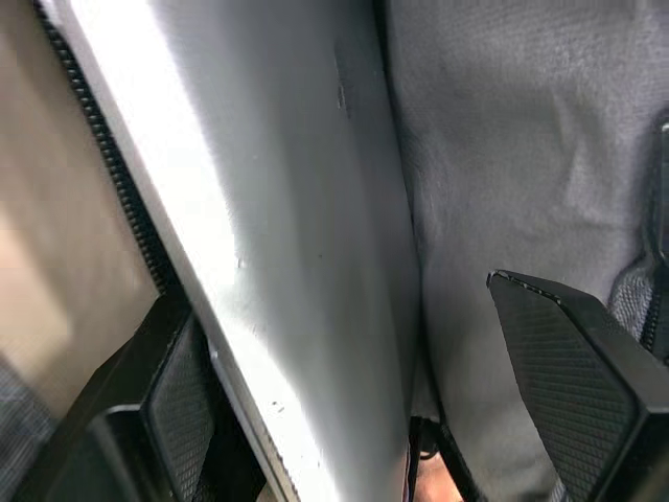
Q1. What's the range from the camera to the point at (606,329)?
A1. 69 millimetres.

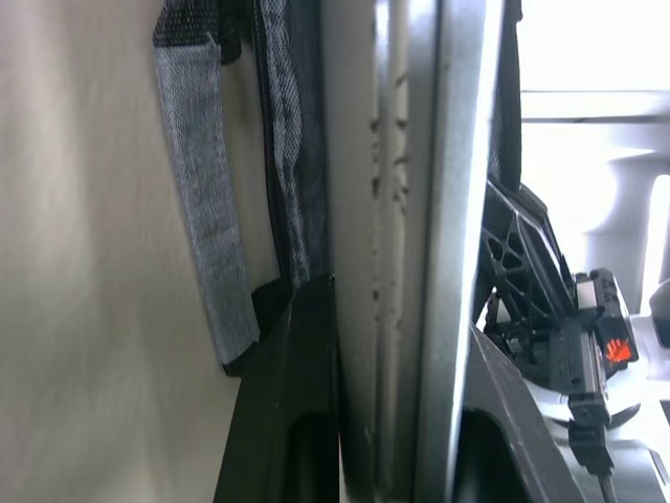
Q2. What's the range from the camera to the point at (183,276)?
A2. 96 millimetres.

